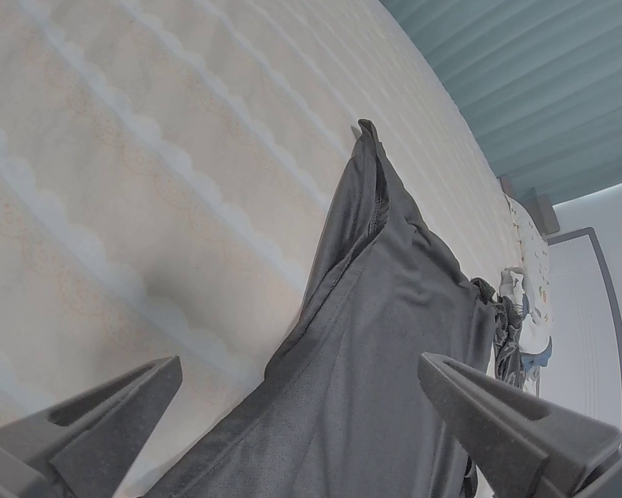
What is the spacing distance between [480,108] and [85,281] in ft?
5.616

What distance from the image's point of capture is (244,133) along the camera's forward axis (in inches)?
7.23

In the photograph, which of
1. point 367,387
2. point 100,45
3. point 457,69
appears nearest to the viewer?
point 100,45

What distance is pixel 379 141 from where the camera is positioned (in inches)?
11.86

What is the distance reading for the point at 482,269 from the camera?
525mm

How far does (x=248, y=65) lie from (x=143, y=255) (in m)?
0.195

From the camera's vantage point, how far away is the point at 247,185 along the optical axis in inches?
6.94

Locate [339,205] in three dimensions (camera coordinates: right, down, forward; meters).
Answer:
(0.025, -0.038, 0.221)

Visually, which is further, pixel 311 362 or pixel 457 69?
pixel 457 69

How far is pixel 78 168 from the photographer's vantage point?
0.344ft

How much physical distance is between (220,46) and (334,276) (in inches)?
8.97

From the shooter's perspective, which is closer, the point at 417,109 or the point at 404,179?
the point at 404,179

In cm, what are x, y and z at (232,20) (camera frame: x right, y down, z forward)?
(-7.9, -23.6, 20.1)

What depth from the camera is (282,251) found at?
183 millimetres

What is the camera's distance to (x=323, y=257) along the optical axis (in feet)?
0.653

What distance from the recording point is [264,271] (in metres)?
0.170

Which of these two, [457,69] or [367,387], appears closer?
[367,387]

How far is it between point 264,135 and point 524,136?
171.1cm

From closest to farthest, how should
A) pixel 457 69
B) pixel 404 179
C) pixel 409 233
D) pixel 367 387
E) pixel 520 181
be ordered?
pixel 367 387 < pixel 409 233 < pixel 404 179 < pixel 457 69 < pixel 520 181

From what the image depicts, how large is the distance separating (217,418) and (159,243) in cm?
10.4

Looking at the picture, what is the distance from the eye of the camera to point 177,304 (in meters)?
0.129

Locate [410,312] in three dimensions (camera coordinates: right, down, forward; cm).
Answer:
(10.9, 7.0, 27.0)

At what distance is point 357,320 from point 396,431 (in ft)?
0.423
